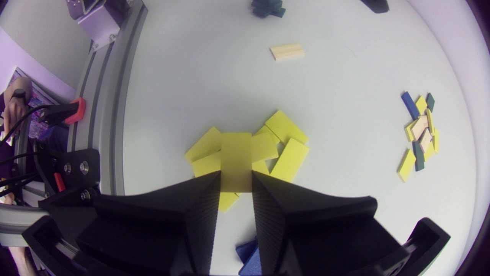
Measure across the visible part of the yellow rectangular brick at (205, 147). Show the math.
Physical size ≈ 4.1 cm
Opposite edges: (190, 163), (220, 133)
Size in the image = √((220 − 190)² + (163 − 133)²) = 42 px
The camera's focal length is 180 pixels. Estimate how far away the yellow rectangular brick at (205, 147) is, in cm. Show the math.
Depth = focal length × physical size / size in the image = 180 × 4.1 / 42 = 17.6 cm
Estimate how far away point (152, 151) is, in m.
0.17
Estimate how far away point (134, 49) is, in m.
0.21
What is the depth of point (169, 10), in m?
0.24
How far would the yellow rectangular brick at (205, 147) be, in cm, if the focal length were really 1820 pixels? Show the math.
Depth = focal length × physical size / size in the image = 1820 × 4.1 / 42 = 177.7 cm
